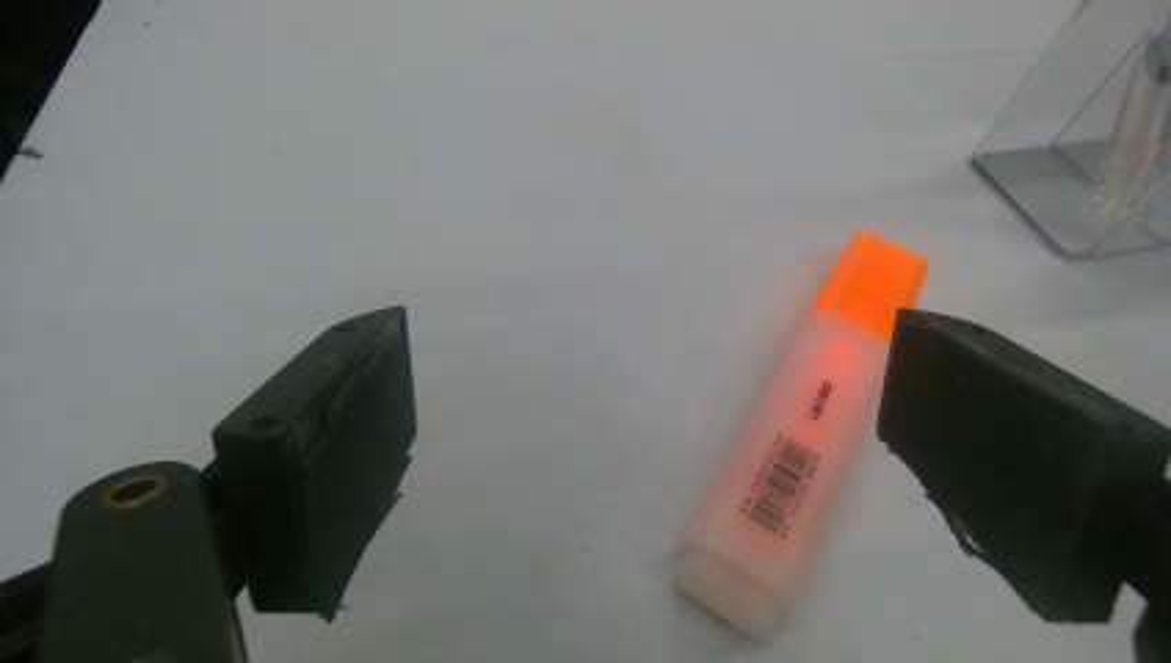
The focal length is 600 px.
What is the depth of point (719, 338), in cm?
17.2
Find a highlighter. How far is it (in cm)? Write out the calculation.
Pixel: (807, 446)
Endpoints: (757, 408), (851, 455)
Size in the image = √((851 − 757)² + (455 − 408)²) = 105 px
Actual size ≈ 2.3 cm
Depth = focal length × actual size / size in the image = 600 × 2.3 / 105 = 13.1 cm
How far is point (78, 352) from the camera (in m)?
0.15
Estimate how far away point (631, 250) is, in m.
0.19
